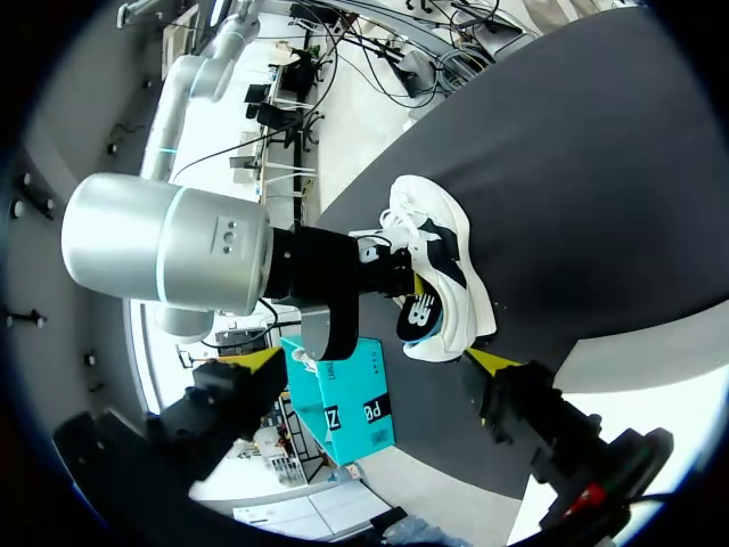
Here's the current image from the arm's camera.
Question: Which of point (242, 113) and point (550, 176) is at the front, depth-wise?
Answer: Of point (242, 113) and point (550, 176), the one in front from the camera's view is point (550, 176).

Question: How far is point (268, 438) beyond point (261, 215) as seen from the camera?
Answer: The camera's distance to point (268, 438) is greater than its distance to point (261, 215) by 2.170m.

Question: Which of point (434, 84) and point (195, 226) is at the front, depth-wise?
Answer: Between point (434, 84) and point (195, 226), the one more in the foreground is point (195, 226).

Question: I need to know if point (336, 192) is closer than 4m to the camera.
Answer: yes

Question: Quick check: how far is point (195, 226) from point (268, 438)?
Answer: Going straight from point (195, 226) to point (268, 438) covers 3.366m.

